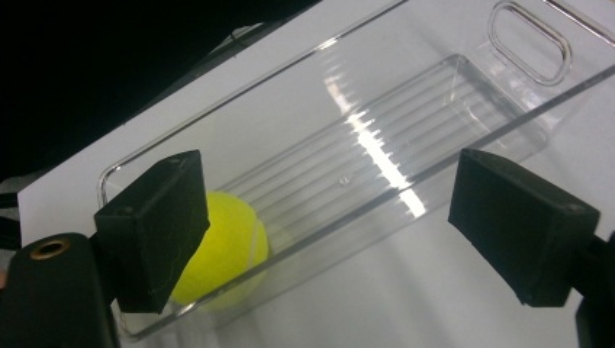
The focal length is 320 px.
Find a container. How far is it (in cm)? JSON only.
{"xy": [329, 144], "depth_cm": 23.7}
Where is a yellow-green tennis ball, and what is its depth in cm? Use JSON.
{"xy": [234, 248], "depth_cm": 16.5}
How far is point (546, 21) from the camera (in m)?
0.171
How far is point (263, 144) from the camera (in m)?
0.254
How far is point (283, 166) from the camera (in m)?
0.240
